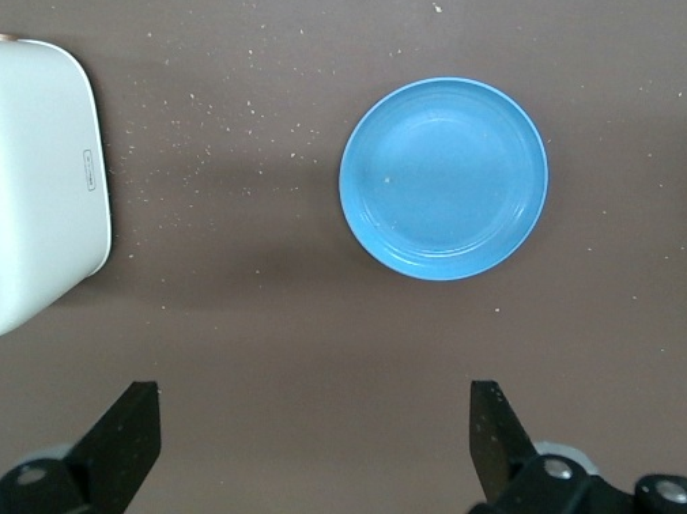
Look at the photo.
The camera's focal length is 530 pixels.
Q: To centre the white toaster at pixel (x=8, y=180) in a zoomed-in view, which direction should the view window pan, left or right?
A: left
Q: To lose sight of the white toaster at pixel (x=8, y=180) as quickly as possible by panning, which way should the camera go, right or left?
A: right
